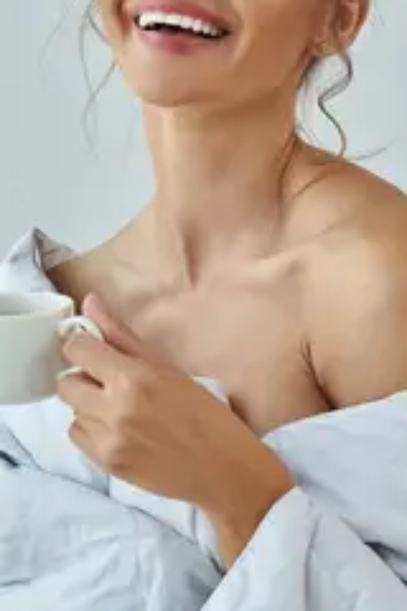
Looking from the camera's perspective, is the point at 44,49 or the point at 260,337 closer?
the point at 260,337

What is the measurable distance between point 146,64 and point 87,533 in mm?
311

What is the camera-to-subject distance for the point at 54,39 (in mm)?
2787

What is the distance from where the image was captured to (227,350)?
4.46 feet

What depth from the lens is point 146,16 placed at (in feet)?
4.33

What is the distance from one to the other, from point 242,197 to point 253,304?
82mm

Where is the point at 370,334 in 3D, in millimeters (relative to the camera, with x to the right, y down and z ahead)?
(111, 20, 1308)

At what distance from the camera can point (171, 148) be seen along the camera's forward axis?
139 cm

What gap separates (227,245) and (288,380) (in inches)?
4.7

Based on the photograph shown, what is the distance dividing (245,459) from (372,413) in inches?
3.6

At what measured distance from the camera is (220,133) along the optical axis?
4.49 ft

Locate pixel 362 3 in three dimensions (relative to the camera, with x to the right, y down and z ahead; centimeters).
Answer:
(12, -22, 143)

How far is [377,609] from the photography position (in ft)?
4.00

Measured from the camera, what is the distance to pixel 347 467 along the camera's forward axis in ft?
4.14

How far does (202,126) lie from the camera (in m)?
1.36

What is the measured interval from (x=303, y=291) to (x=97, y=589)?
0.25m

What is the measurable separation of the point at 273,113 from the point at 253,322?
0.15 metres

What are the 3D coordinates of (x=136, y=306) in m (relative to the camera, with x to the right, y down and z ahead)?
(-0.05, 0.00, 1.43)

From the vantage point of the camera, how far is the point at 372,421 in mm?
1260

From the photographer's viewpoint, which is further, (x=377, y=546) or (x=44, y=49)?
(x=44, y=49)
